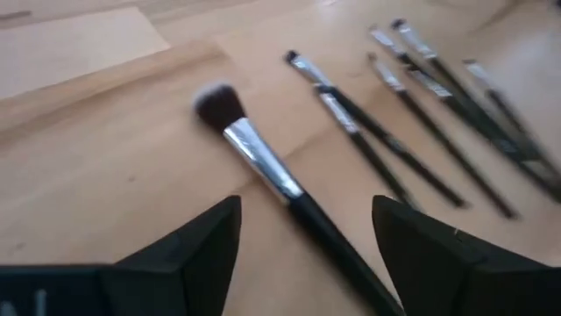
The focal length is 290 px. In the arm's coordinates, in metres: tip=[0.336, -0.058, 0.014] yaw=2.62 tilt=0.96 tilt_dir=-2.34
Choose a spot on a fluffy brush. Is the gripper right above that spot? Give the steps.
Fluffy brush: pixel (262, 167)
Going straight down, the gripper lands at: (297, 221)
Error right in the picture ≈ -0.017 m
Error up in the picture ≈ 0.023 m
Picture right, in the arm's axes = (cos(yaw), sin(yaw)) = (cos(2.62), sin(2.62)) = (-0.867, 0.498)
Picture up, in the arm's axes = (-sin(yaw), cos(yaw)) = (-0.498, -0.867)
Move = error right * picture right + error up * picture up = -0.017 * (-0.867, 0.498) + 0.023 * (-0.498, -0.867) = (0.003, -0.028) m
Target = tip + move = (0.336, -0.058) + (0.003, -0.028) = (0.339, -0.086) m
Length of the move = sqrt(0.003^2 + (-0.028)^2) = 0.028 m
Lined up (within 0.02 m)? 0.028 >= 0.02, so no
